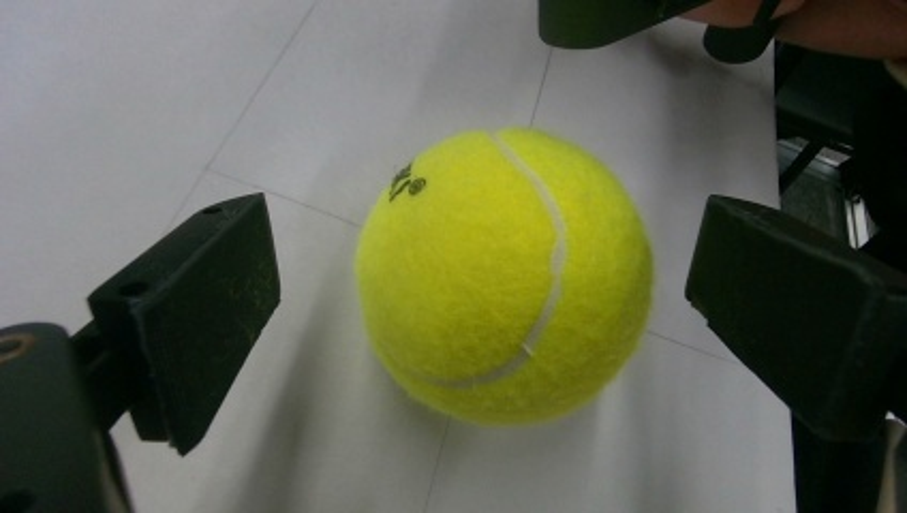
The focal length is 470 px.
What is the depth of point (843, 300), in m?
0.07
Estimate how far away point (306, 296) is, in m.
0.13
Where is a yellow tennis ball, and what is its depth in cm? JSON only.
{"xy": [503, 274], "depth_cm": 7.9}
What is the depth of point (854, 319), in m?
0.06
